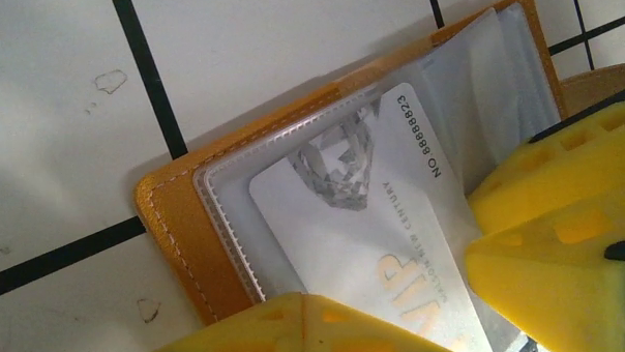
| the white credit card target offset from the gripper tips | Right: 15 millimeters / up: 17 millimeters / forward: 19 millimeters. |
